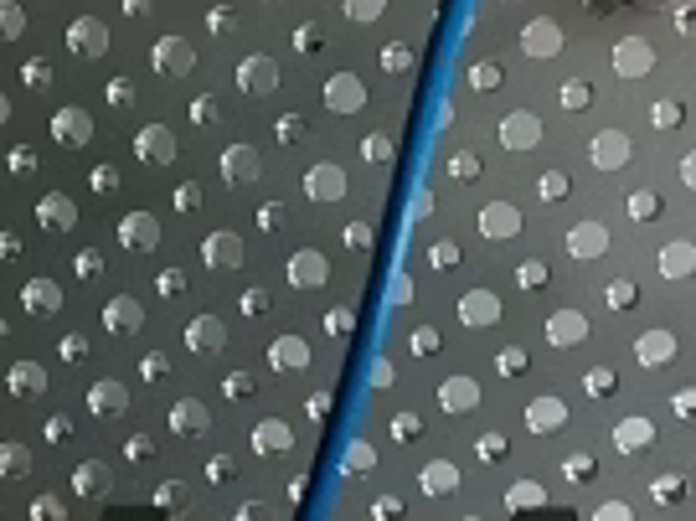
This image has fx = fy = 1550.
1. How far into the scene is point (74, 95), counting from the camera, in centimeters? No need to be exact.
~36 centimeters
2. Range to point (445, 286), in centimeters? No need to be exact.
~35 centimeters
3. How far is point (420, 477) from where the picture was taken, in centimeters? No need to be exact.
~35 centimeters
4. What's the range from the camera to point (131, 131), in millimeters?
~355 millimeters
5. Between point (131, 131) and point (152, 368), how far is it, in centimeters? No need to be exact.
~5 centimeters
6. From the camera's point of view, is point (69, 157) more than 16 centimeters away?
Yep
